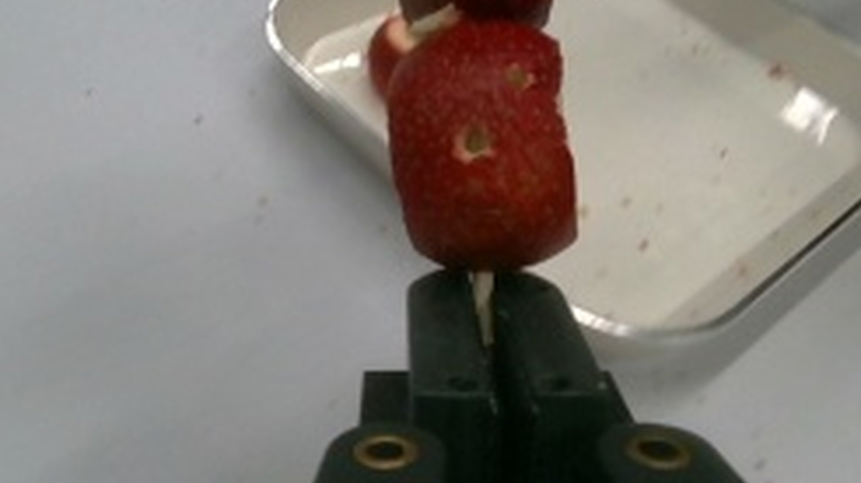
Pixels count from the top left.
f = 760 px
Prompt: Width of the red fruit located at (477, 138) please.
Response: 0.018 meters

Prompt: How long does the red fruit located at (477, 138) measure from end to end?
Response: 0.027 meters

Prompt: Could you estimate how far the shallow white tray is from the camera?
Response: 0.225 meters

